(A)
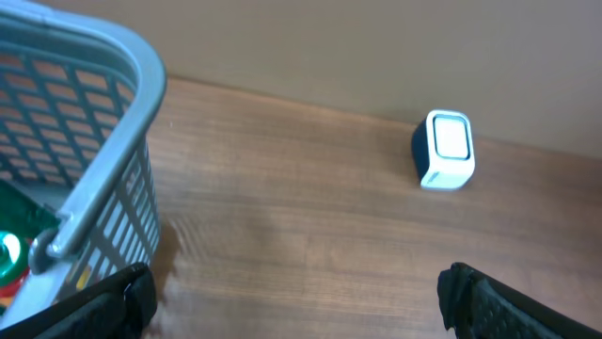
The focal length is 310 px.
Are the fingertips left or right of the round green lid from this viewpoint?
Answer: Right
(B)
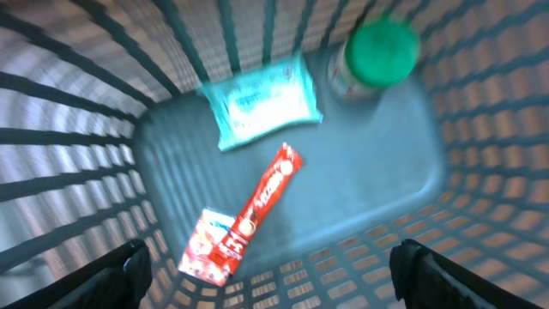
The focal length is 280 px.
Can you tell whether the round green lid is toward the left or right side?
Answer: Right
